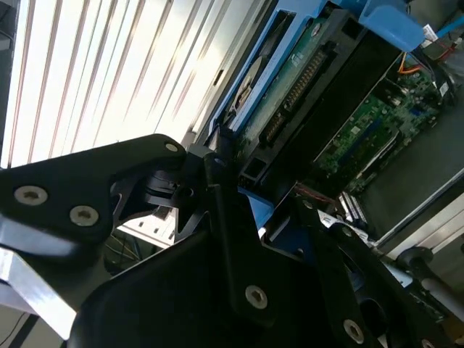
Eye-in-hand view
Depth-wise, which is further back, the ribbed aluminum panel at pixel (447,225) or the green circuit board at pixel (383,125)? The ribbed aluminum panel
